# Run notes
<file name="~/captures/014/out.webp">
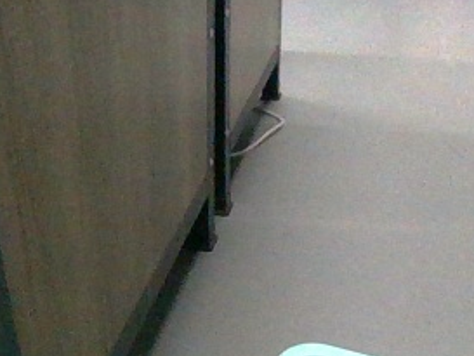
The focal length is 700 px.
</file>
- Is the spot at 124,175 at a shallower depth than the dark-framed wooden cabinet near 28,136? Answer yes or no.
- No
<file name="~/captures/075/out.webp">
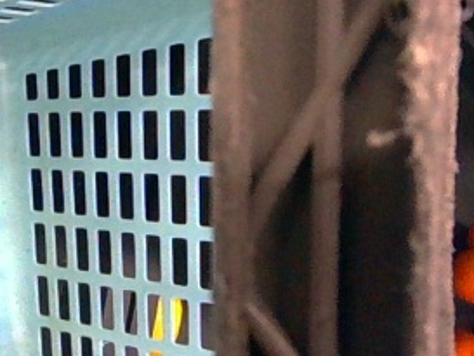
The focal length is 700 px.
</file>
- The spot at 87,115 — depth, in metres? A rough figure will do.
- It's roughly 0.32 meters from the lens.
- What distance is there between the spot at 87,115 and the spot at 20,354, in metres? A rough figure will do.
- ~0.13 meters
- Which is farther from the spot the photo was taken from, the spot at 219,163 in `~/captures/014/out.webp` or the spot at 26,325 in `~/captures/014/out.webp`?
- The spot at 219,163 in `~/captures/014/out.webp`, it's more distant.
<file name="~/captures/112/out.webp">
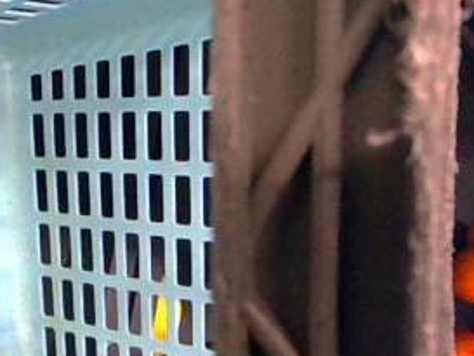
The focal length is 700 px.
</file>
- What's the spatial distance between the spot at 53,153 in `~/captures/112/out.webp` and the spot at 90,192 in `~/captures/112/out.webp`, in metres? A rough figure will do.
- 0.03 meters
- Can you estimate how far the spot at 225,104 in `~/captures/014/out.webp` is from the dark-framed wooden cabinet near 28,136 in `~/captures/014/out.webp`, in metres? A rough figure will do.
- Roughly 0.65 meters in a straight line.
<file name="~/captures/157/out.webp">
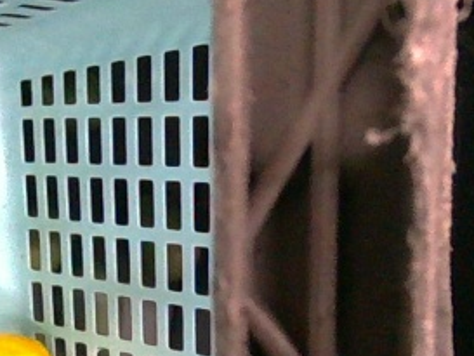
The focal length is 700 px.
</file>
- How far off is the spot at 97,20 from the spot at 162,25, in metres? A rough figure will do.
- approx 0.03 meters
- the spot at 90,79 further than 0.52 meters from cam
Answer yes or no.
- No
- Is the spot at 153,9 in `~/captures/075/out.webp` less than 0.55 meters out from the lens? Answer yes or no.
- Yes
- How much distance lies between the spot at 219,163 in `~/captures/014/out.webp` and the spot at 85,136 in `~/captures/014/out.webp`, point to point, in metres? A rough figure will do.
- They're about 0.58 meters apart.
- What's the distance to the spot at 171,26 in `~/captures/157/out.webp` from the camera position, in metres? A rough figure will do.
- Maybe 0.28 meters.
